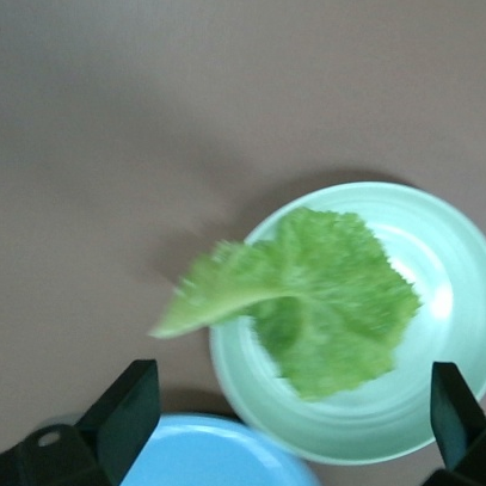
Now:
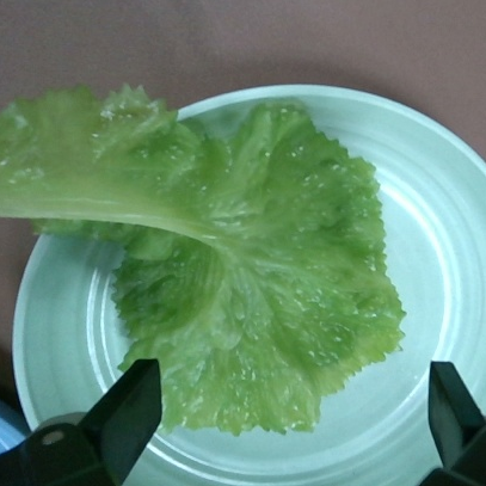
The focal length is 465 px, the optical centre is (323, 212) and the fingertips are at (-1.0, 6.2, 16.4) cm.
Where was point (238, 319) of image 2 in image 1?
[322, 326]
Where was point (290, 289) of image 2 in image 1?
[342, 299]
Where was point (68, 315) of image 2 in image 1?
[241, 361]
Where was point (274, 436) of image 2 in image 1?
[377, 381]
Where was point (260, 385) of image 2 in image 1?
[354, 356]
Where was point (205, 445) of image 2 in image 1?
[342, 403]
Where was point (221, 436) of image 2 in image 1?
[347, 394]
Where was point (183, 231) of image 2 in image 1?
[275, 295]
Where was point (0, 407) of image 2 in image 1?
[230, 420]
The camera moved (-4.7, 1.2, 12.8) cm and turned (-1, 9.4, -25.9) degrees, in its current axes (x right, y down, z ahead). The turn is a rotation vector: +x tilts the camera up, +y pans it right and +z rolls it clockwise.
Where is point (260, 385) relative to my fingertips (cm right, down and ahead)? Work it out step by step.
Match in image 1: (354, 356)
Lens distortion: small
With the camera's turn undone = (354, 356) rotated by (1, -9.4, 25.9) degrees = (215, 331)
Shift in y = 331 - 385 = -54 px
Pixels from centre = 331 - 212 = 119 px
Depth = (focal length * move down - pixels from centre * move ahead) / shift = (465 * 1.2 - 119 * 12.8) / (-54) = (558 - 1523.2) / (-54) = -965.2 / (-54) = 17.9 cm
Right of the camera = (x - centre x) * depth / focal length = (260 - 323) * 17.9 / 465 = -2.4 cm
Down from the camera = (y - centre y) * depth / focal length = (385 - 212) * 17.9 / 465 = 6.7 cm
Offset = (right, down, depth) - fingertips = (-2.4, 6.7, 17.9) - (-1.0, 6.2, 16.4) = (-1.4, 0.5, 1.5) cm
Between the fingers? maybe
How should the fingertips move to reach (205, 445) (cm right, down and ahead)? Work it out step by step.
Match in image 1: (342, 403)
Lens distortion: small
With the camera's turn undone = (342, 403) rotated by (1, -9.4, 25.9) degrees = (183, 370)
Shift in y = 370 - 445 = -75 px
Pixels from centre = 370 - 212 = 158 px
Depth = (focal length * move down - pixels from centre * move ahead) / shift = (465 * 1.2 - 158 * 12.8) / (-75) = (558 - 2022.4) / (-75) = -1464.4 / (-75) = 19.5 cm
Right of the camera = (x - centre x) * depth / focal length = (205 - 323) * 19.5 / 465 = -4.9 cm
Down from the camera = (y - centre y) * depth / focal length = (445 - 212) * 19.5 / 465 = 9.8 cm
Offset = (right, down, depth) - fingertips = (-4.9, 9.8, 19.5) - (-1.0, 6.2, 16.4) = (-3.9, 3.6, 3.1) cm
Between the fingers? no
